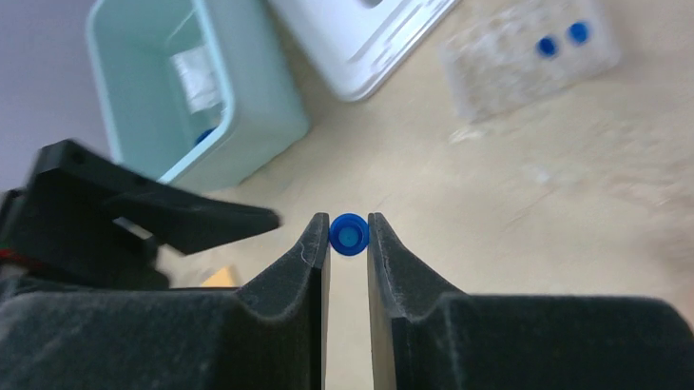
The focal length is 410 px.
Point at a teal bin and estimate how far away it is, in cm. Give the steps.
Location: (179, 4)
Endpoints: (100, 97), (273, 32)
Size in pixels = sqrt((273 - 100)^2 + (97 - 32)^2) = 185 px
Physical size: about 23.2 cm
Depth = focal length * physical size / size in pixels = 410 * 23.2 / 185 = 51.4 cm
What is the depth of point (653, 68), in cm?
32.2
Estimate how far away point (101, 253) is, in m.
0.213
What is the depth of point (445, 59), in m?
0.419
